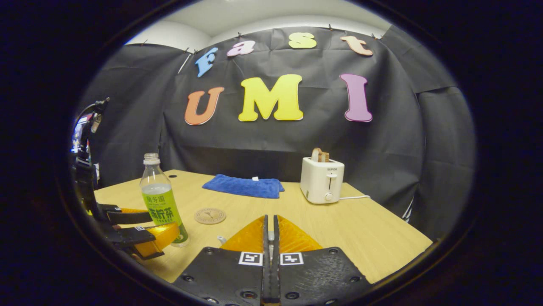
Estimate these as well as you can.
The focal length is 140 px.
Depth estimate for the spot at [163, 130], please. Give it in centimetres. 93.9 centimetres
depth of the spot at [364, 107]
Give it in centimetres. 55.5 centimetres
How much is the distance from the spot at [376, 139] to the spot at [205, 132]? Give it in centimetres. 104.7 centimetres
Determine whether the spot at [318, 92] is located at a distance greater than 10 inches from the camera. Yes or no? yes
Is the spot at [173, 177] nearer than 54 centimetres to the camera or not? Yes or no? no
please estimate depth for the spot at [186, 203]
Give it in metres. 0.409 metres
